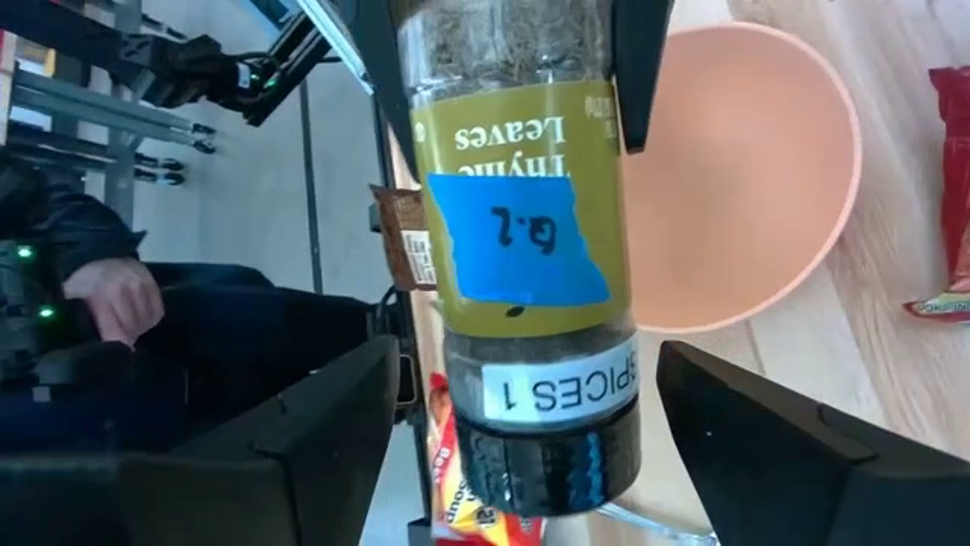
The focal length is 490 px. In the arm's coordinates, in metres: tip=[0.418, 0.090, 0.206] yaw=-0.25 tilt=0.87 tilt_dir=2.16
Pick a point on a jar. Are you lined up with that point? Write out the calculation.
Jar: pixel (522, 228)
Spot straight below the gripper: (532, 359)
Error right in the image ≈ 0.013 m (as if seen from straight overhead; perspective puts the point's pixel left of the landing spot)
Error up in the image ≈ 0.023 m
Image right, in the arm's axes = (cos(yaw), sin(yaw)) = (cos(-0.25), sin(-0.25)) = (0.969, -0.247)
Image up, in the arm's axes = (-sin(yaw), cos(yaw)) = (0.247, 0.969)
Move = error right * image right + error up * image up = 0.013 * (0.969, -0.247) + 0.023 * (0.247, 0.969) = (0.018, 0.019) m
Target = tip + move = (0.418, 0.090) + (0.018, 0.019) = (0.436, 0.109) m
Length of the move = sqrt(0.018^2 + 0.019^2) = 0.026 m
Lined up (within 0.02 m)? 0.026 >= 0.02, so no
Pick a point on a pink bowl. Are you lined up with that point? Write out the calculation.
Pink bowl: pixel (760, 181)
Spot straight below the gripper: (532, 359)
Error right in the image ≈ 0.009 m
Error up in the image ≈ 0.097 m
Image right, in the arm's axes = (cos(yaw), sin(yaw)) = (cos(-0.25), sin(-0.25)) = (0.969, -0.247)
Image up, in the arm's axes = (-sin(yaw), cos(yaw)) = (0.247, 0.969)
Move = error right * image right + error up * image up = 0.009 * (0.969, -0.247) + 0.097 * (0.247, 0.969) = (0.033, 0.092) m
Target = tip + move = (0.418, 0.090) + (0.033, 0.092) = (0.451, 0.182) m
Length of the move = sqrt(0.033^2 + 0.092^2) = 0.098 m
Lined up (within 0.02 m)? 0.098 >= 0.02, so no
